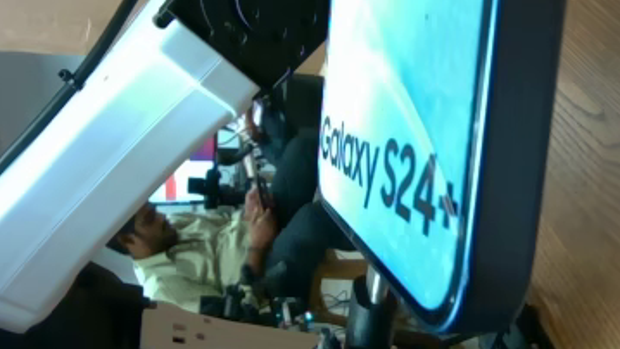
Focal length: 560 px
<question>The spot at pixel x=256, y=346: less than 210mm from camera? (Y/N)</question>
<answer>N.</answer>
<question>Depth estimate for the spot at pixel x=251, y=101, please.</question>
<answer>Approximately 278mm.</answer>
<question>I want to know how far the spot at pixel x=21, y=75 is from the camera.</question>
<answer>Approximately 4766mm.</answer>
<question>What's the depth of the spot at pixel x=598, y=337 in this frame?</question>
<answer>Approximately 427mm.</answer>
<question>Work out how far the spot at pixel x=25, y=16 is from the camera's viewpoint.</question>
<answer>Approximately 804mm.</answer>
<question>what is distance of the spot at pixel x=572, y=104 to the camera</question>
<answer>Approximately 460mm.</answer>
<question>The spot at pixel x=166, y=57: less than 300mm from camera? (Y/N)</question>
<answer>Y.</answer>
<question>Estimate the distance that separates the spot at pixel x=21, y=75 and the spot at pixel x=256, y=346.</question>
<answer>Approximately 5000mm.</answer>
